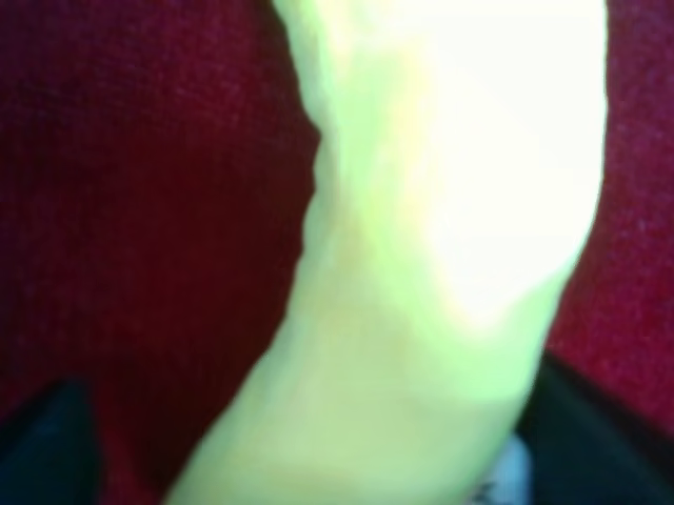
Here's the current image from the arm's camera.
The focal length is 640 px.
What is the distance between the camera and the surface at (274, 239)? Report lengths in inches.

5.6

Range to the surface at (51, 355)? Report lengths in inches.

5.7

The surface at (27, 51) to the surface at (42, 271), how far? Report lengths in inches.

1.8

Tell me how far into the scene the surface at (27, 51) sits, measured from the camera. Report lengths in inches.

5.3

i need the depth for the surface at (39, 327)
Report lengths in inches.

5.7

